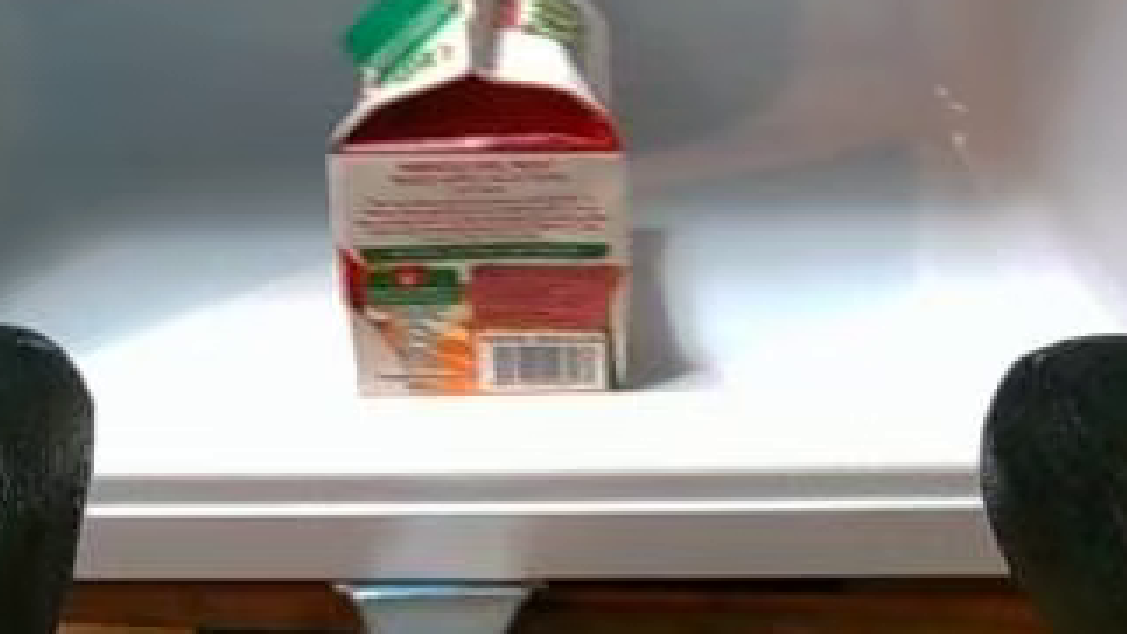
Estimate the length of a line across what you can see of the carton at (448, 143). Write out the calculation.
Physical size ≈ 6.6 cm
Opposite edges: (329, 147), (619, 139)
Size in pixels = √((619 - 329)² + (147 - 139)²) = 290 px
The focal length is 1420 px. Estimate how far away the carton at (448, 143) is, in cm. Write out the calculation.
Depth = focal length · physical size / size in pixels = 1420 · 6.6 / 290 = 32.3 cm
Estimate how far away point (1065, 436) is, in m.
0.090
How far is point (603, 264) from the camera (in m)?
0.331
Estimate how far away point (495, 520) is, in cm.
33.7
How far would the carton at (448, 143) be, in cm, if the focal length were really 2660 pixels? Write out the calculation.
Depth = focal length · physical size / size in pixels = 2660 · 6.6 / 290 = 60.5 cm
